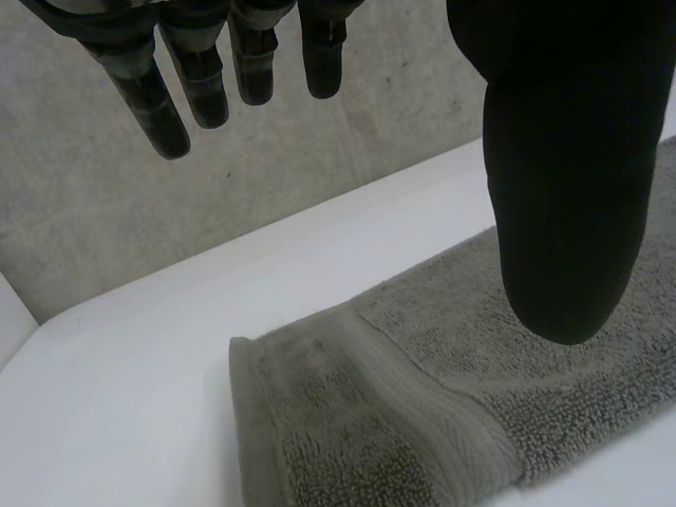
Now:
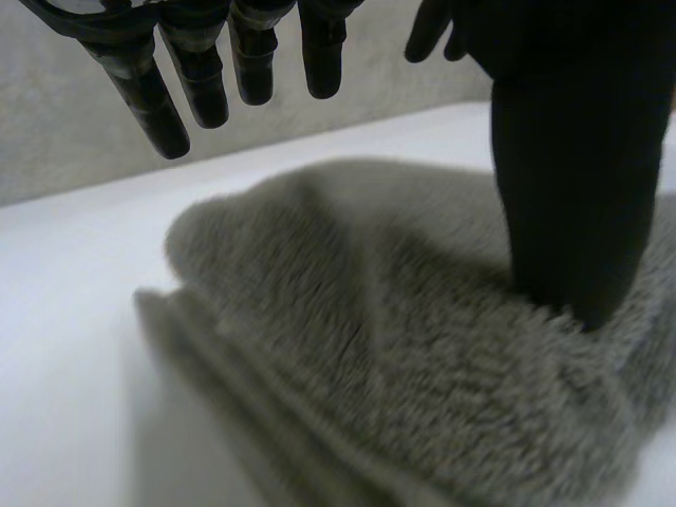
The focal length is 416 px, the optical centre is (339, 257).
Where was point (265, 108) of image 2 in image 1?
[446, 116]
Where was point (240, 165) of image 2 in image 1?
[435, 171]
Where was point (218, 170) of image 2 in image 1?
[417, 178]
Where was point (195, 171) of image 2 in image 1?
[397, 182]
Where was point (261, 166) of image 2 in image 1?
[456, 169]
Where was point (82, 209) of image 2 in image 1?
[320, 225]
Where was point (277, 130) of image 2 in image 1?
[457, 134]
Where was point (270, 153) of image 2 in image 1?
[458, 156]
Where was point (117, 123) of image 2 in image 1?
[330, 150]
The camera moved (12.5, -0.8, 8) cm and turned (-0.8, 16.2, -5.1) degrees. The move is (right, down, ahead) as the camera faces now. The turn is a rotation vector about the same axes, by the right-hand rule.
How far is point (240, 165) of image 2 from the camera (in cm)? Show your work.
Same point in image 1: (435, 171)
Lens distortion: small
With the camera's turn undone = (435, 171) rotated by (0.8, -16.2, 5.1) degrees = (323, 171)
Disparity in x = 323 − 240 = 83 px
Pixels from centre = 323 − 339 = -16 px
Depth = (focal length × move right − pixels from centre × move ahead) ÷ disparity = (416 × 12.5 − (-16) × 8) ÷ 83 = (5200 − (-128)) ÷ 83 = 5328 ÷ 83 = 64.2 cm
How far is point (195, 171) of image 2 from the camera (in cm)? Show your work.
Same point in image 1: (397, 182)
Lens distortion: small
With the camera's turn undone = (397, 182) rotated by (0.8, -16.2, 5.1) degrees = (285, 176)
Disparity in x = 285 − 195 = 90 px
Pixels from centre = 285 − 339 = -54 px
Depth = (focal length × move right − pixels from centre × move ahead) ÷ disparity = (416 × 12.5 − (-54) × 8) ÷ 90 = (5200 − (-432)) ÷ 90 = 5632 ÷ 90 = 62.6 cm
